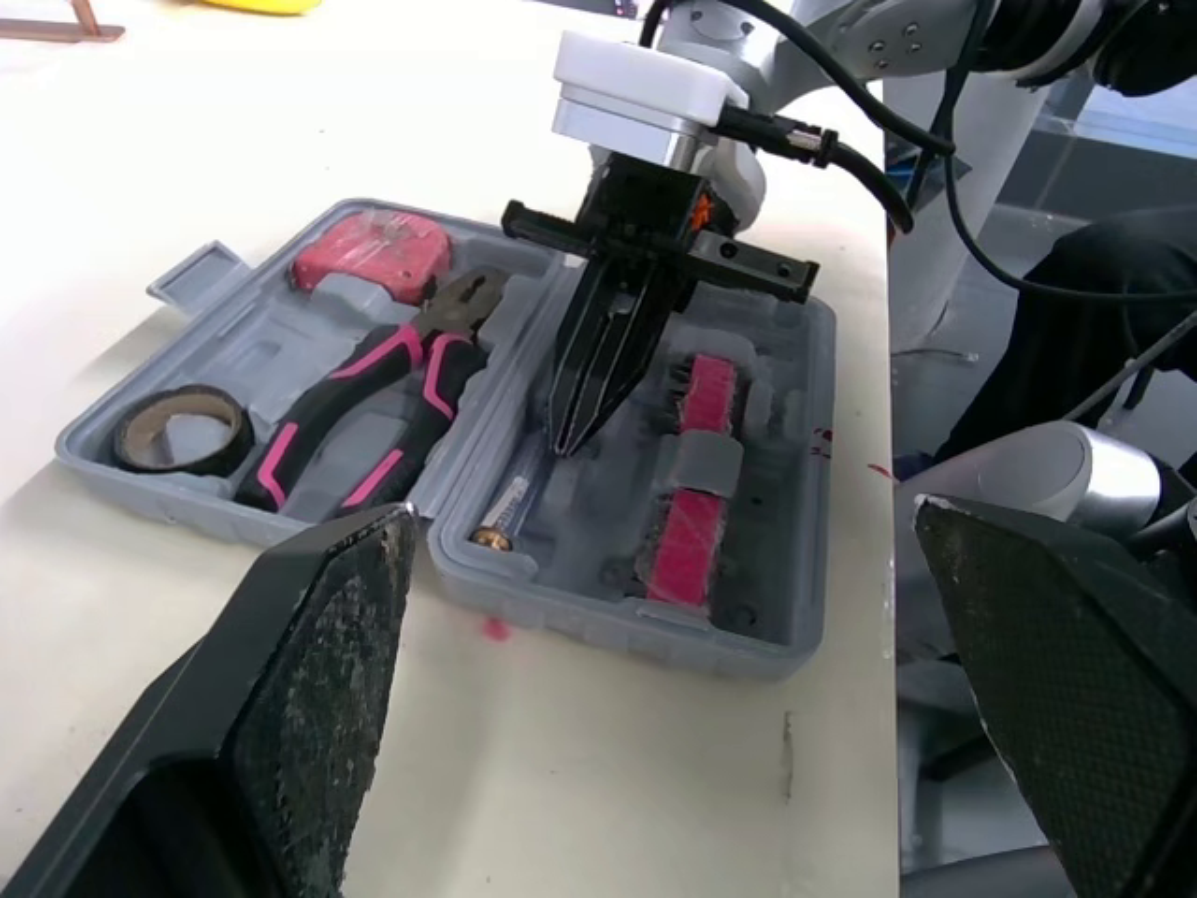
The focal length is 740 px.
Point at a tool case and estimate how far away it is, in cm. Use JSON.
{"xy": [618, 633], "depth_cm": 20.2}
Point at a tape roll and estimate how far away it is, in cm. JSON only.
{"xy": [137, 440], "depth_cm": 22.7}
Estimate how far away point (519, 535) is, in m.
0.23
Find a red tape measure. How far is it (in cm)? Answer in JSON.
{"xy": [369, 253], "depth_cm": 31.4}
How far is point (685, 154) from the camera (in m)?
0.19
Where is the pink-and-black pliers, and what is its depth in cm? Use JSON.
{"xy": [391, 369], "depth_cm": 26.7}
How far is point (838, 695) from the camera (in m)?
0.22
